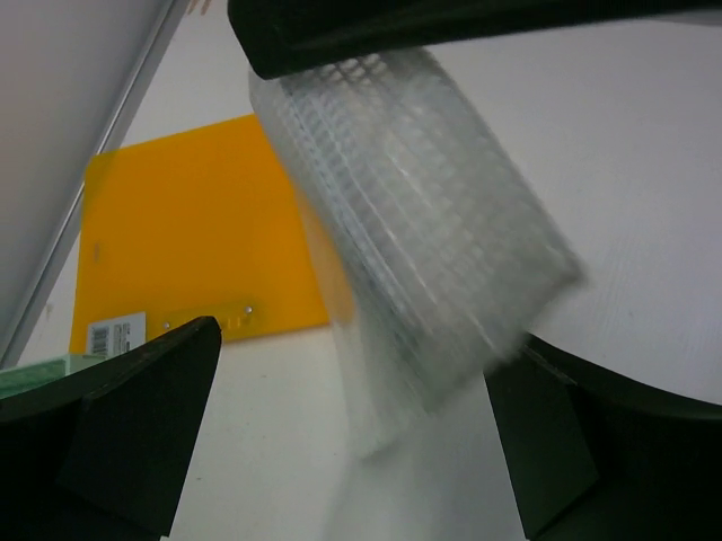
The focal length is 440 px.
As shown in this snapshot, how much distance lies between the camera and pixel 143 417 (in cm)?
10.1

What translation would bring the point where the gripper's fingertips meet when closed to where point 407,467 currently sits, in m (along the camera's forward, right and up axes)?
(0.203, 0.041, -0.137)

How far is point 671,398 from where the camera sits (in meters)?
0.08

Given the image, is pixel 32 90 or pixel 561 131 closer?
pixel 561 131

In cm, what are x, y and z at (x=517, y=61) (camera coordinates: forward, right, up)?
(41.2, 14.4, 20.3)

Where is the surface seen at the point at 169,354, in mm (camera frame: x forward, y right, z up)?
(114, -51, -20)

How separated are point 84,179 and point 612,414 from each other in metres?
0.60

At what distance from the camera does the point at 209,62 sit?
0.50 m

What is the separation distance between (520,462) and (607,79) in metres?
0.40

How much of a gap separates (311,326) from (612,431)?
338 millimetres

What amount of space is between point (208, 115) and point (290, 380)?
30.3cm

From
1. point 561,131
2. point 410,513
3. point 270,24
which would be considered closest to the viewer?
point 270,24

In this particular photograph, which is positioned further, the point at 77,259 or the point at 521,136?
the point at 77,259

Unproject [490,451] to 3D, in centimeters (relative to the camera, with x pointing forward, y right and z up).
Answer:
(34.2, 9.8, -13.6)

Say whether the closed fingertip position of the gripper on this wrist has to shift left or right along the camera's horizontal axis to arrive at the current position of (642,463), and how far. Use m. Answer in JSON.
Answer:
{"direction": "right", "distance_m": 0.046}

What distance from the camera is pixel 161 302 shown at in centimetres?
43.8

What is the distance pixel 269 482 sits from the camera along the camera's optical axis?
0.38 m

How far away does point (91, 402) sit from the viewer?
82 millimetres

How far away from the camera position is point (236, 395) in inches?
15.74

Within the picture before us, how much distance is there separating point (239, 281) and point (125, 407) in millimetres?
338

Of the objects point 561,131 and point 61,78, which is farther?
point 61,78

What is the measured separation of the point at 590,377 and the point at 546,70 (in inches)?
15.63

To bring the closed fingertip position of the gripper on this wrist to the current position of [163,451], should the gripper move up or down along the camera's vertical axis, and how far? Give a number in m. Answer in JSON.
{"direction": "down", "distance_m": 0.028}

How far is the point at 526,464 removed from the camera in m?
0.11

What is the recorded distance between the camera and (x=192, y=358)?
129 millimetres

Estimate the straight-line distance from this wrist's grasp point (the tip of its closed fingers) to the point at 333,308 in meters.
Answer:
0.25

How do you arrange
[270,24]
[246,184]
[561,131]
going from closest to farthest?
[270,24] → [561,131] → [246,184]
